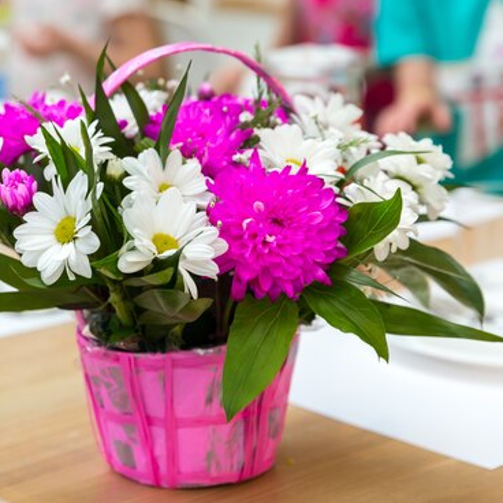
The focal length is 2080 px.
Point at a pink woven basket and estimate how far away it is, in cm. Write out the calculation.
Pixel: (181, 387)
Edges: (172, 47), (181, 485)
Size in pixels = sqrt((181 - 172)^2 + (485 - 47)^2) = 438 px
Physical size ≈ 31.1 cm
Depth = focal length * physical size / size in pixels = 2080 * 31.1 / 438 = 147.7 cm
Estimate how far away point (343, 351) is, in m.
1.714
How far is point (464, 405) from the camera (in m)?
1.602
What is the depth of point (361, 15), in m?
3.081
